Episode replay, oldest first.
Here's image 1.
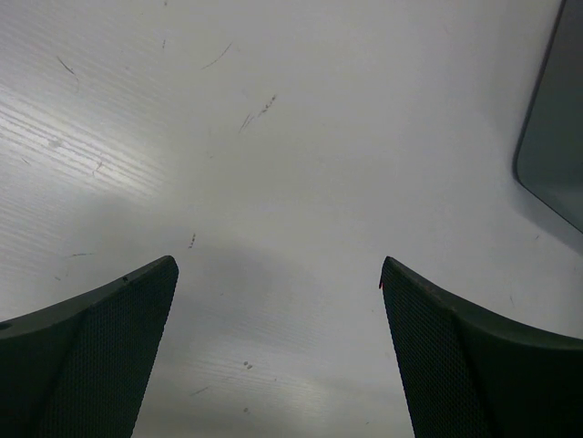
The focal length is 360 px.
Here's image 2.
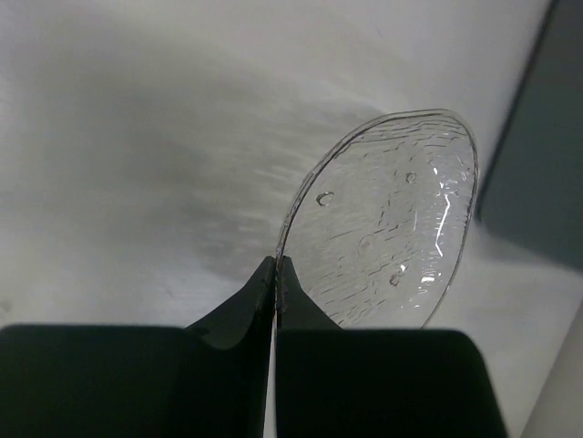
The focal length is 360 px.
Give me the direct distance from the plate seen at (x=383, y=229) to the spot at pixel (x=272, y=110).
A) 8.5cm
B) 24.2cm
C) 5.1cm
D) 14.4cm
A
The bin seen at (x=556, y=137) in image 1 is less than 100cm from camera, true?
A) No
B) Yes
B
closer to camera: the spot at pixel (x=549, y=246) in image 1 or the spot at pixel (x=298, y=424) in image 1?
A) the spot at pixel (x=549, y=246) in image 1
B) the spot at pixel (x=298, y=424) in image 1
B
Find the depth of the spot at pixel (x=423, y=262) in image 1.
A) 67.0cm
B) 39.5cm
B
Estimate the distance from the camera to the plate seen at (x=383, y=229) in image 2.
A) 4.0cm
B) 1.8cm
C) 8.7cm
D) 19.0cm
D
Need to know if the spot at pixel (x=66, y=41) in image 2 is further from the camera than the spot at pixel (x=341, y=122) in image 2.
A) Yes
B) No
B
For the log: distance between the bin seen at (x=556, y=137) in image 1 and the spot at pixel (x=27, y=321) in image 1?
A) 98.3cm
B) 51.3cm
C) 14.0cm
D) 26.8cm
B
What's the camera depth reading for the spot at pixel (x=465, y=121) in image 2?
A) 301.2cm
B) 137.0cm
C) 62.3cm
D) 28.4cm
D
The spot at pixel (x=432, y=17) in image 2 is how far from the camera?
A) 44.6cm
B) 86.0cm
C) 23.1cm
C
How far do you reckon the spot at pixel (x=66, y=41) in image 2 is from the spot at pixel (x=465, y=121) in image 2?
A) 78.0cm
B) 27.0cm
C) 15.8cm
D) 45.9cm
B
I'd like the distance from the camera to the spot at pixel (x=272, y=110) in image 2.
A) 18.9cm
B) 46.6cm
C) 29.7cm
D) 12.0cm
A
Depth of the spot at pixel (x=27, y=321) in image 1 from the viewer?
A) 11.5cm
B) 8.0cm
B
